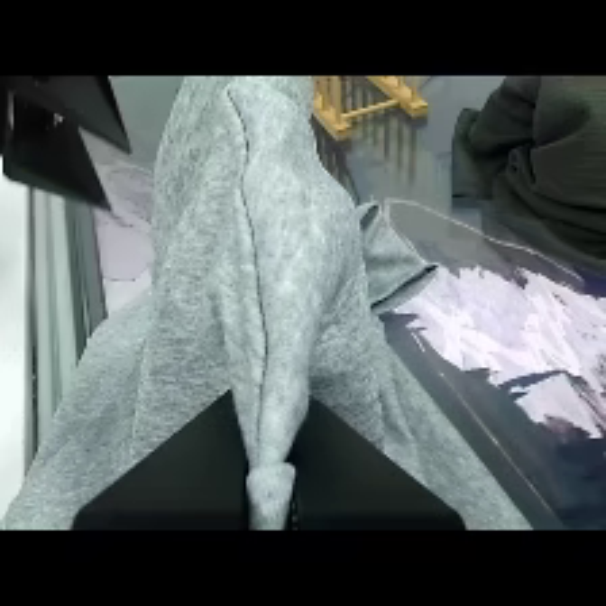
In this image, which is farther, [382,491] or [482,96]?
[482,96]

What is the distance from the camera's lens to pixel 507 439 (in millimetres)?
464

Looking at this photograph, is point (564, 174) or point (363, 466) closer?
point (363, 466)

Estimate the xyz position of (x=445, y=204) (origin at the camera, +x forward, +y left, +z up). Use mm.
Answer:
(694, -203, 146)

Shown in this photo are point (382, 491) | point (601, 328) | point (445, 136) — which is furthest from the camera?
point (445, 136)

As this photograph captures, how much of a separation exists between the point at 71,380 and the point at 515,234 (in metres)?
0.46

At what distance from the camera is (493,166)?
716 mm

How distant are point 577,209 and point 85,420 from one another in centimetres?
49.7

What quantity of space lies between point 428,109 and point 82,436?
0.66 metres

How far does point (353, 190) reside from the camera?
0.74 m

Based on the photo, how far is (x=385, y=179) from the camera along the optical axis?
74.6cm

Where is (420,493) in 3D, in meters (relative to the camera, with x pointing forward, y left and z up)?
(0.116, -0.030, -0.030)

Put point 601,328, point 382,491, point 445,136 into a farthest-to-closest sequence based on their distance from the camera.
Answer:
point 445,136, point 601,328, point 382,491

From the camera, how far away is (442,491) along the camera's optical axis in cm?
40.6

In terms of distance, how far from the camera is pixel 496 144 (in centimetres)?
71.3

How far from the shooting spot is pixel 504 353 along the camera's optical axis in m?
0.53

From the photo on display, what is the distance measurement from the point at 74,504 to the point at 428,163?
1.872 feet

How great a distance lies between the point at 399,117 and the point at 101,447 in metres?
0.63

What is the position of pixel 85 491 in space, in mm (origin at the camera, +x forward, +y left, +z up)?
(438, 126, -110)

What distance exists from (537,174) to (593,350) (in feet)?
0.69

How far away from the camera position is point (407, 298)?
58.1 cm

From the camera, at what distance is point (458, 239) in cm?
64.6

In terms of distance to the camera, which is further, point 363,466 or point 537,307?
point 537,307
